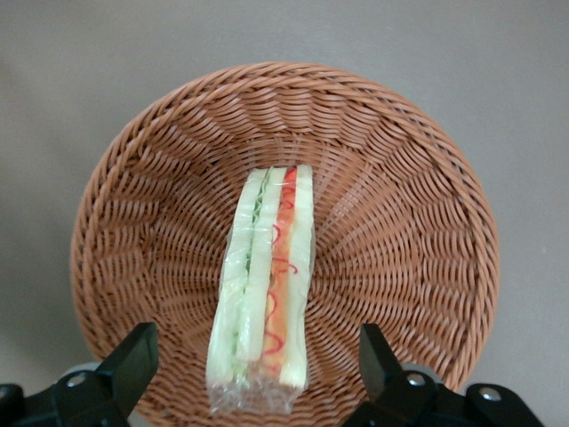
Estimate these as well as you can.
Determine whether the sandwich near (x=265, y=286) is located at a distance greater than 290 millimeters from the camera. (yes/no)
no
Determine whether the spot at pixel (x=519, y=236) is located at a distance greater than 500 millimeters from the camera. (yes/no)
no
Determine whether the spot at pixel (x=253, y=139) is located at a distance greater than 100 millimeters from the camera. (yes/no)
yes
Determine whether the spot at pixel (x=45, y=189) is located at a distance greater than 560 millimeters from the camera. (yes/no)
no
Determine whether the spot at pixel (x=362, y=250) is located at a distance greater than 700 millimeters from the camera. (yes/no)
no
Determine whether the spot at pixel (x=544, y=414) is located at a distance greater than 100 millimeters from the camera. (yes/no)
yes
